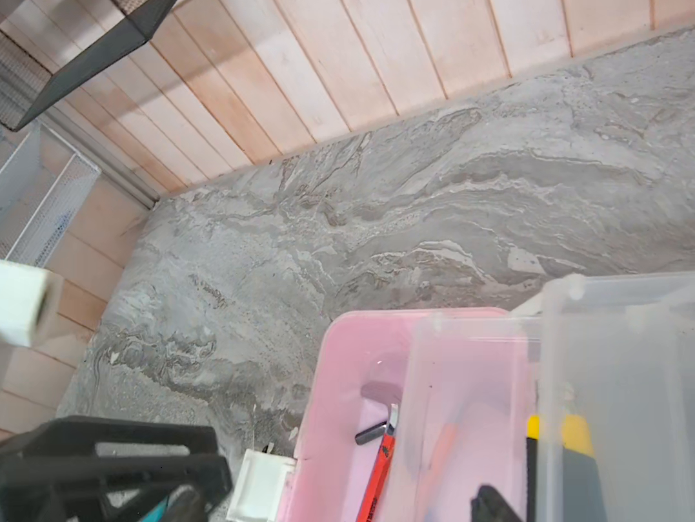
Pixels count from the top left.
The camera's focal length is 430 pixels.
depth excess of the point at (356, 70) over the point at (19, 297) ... 39.5 cm
